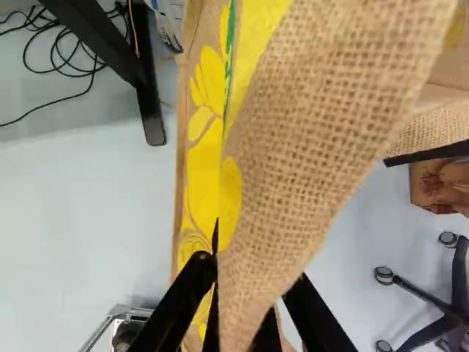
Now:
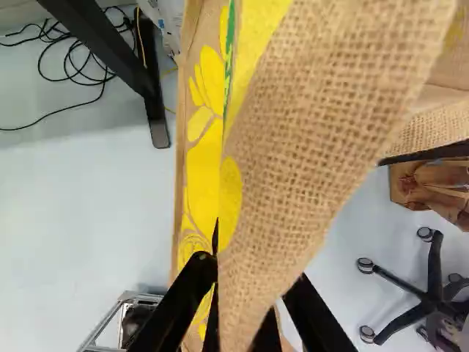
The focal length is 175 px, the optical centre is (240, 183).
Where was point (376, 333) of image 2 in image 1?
[394, 349]
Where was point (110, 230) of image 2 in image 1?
[100, 237]
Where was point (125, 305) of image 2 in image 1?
[116, 321]
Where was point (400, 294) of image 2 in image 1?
[422, 307]
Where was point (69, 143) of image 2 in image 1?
[55, 140]
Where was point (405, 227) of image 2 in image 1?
[427, 232]
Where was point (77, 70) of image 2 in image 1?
[64, 61]
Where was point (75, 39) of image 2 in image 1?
[63, 27]
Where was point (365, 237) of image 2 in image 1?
[383, 243]
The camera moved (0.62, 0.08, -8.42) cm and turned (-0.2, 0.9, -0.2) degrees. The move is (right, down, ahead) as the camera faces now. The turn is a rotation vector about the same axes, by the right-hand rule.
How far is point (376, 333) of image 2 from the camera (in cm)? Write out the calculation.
In image 1: (394, 349)
Lens distortion: too large to triangulate
Estimated depth: about 91.7 cm
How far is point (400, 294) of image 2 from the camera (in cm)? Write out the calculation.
In image 1: (422, 307)
Lens distortion: too large to triangulate
Estimated depth: about 93.0 cm
